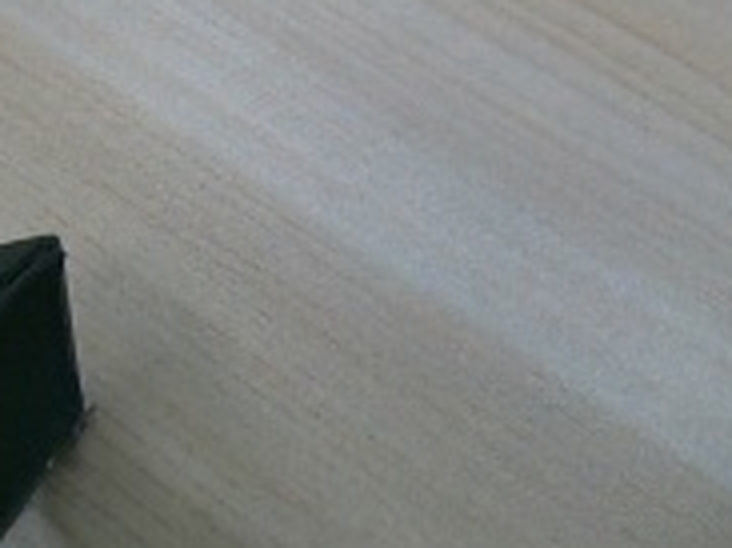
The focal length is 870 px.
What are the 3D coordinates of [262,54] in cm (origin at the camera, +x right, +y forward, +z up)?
(-1.6, 13.1, 3.4)

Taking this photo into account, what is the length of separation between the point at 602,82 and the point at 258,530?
0.258 ft

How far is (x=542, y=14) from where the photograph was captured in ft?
0.430

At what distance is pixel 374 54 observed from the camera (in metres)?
0.130

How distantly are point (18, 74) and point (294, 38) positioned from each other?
0.137ft

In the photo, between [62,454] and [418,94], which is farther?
[418,94]

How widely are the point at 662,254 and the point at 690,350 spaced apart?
14 millimetres

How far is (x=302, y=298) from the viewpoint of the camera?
0.387 feet

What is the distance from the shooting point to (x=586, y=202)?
0.394ft

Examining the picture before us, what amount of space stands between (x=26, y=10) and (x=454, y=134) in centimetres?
7.0

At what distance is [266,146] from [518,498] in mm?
60

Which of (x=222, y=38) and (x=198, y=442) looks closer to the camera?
(x=198, y=442)

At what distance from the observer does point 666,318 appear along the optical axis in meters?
0.114

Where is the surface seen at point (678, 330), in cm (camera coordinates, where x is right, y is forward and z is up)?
(4.1, 11.3, -0.7)

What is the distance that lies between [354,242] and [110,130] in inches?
1.58

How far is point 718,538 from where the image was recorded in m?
0.104

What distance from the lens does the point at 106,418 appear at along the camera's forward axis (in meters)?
0.114

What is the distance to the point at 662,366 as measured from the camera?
0.112 m

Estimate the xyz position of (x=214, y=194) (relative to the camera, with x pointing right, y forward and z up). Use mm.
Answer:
(-21, 124, 11)

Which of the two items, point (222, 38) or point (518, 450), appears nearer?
point (518, 450)

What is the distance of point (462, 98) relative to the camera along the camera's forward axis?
127 mm
